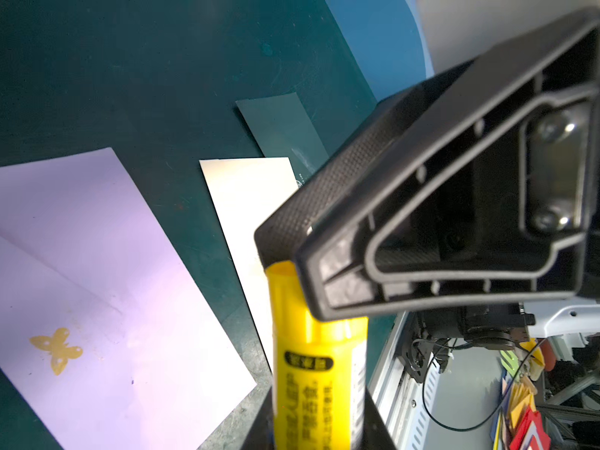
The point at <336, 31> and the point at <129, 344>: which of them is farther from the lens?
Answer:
The point at <336, 31> is the more distant one.
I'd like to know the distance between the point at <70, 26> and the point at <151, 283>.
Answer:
Around 19.8 cm, point to point.
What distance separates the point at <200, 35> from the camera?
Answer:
28.9 cm or so.
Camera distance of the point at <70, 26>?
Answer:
21.7 cm from the camera.
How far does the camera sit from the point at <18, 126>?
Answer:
The camera is 18.2 cm from the point at <18, 126>.
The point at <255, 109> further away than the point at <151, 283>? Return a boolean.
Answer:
true
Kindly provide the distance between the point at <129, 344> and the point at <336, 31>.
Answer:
I get 53.7 cm.
